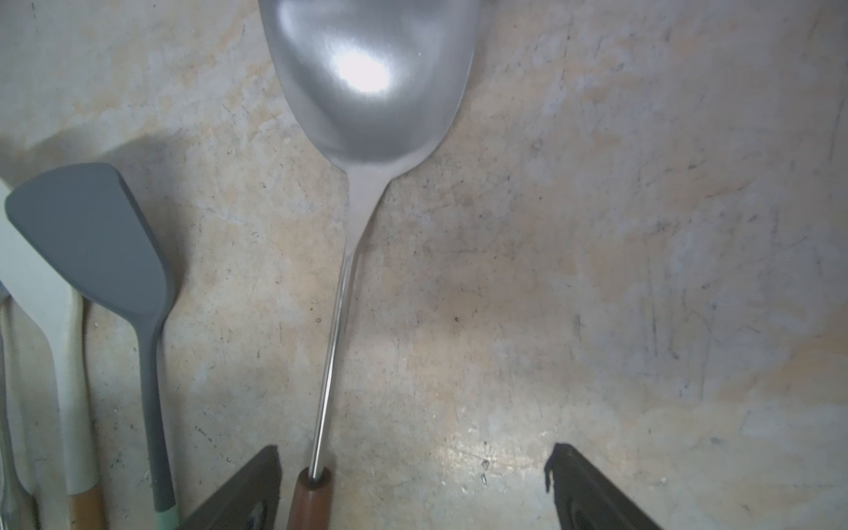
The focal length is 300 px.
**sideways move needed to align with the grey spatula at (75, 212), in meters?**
Left 0.195 meters.

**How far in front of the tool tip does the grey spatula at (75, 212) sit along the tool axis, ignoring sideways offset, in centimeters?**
10.1 centimeters.

